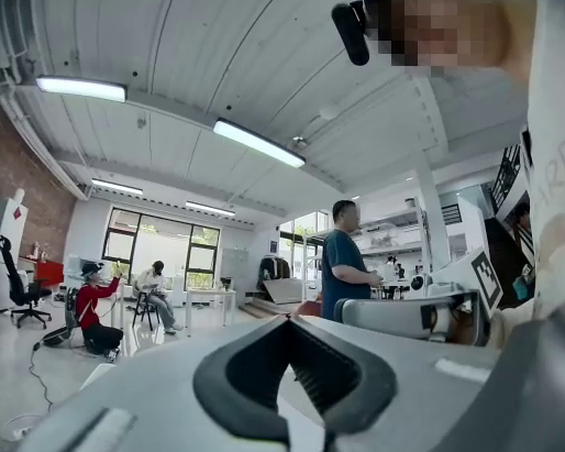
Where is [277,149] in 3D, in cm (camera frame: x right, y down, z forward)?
(-6.0, -91.6, 187.4)

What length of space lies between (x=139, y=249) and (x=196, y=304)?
93.90 inches

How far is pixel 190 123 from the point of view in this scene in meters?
1.592

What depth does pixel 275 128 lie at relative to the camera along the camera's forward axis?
6.471ft

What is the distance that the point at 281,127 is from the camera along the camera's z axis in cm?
195.1

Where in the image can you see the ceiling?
[206,39]

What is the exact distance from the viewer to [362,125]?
1.797m

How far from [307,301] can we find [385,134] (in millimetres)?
2299

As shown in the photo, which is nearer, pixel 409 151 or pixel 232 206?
pixel 409 151

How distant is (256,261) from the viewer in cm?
589.6

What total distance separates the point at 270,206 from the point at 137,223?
4105mm

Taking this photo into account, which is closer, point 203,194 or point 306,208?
point 203,194

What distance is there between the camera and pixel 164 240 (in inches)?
177.33

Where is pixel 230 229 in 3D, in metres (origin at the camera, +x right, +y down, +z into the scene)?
(-1.806, 0.108, 5.588)

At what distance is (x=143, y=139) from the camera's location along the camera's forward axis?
197.9cm

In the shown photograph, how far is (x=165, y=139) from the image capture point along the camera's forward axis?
205.5cm

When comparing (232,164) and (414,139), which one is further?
(232,164)

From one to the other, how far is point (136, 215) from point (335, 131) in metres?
5.639
